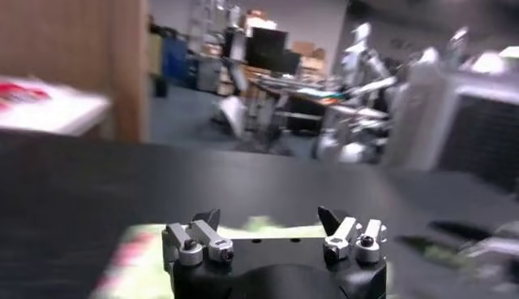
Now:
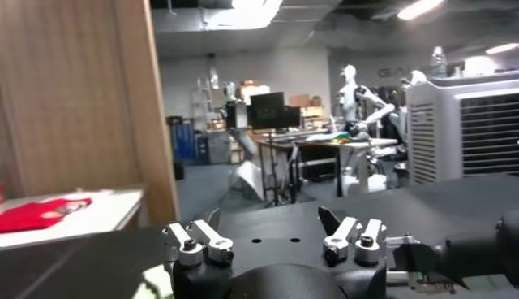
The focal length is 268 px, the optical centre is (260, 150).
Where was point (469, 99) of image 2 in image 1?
[467, 96]
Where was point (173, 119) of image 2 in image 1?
[167, 30]
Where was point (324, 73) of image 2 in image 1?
[337, 26]
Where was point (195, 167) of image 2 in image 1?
[180, 89]
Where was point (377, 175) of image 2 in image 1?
[354, 145]
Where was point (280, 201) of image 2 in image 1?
[255, 143]
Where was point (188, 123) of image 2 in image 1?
[182, 39]
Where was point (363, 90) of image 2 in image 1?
[370, 55]
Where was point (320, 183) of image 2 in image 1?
[299, 137]
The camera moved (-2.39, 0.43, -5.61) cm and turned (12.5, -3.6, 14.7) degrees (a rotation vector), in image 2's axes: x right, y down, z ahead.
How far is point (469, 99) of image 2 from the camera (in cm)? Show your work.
Same point in image 1: (467, 96)
Lens distortion: small
Without the rotation = (467, 96) rotated by (-12.5, 3.6, -14.7) degrees = (472, 100)
Shift in x = 472 − 469 = 3 px, too small to triangulate
Depth by eye ≈ 120.1 cm
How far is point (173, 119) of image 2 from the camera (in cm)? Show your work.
Same point in image 1: (167, 30)
Lens distortion: small
Without the rotation = (167, 30) rotated by (-12.5, 3.6, -14.7) degrees = (172, 119)
Shift in x = 172 − 173 = -1 px, too small to triangulate
Depth by eye ≈ 753.7 cm
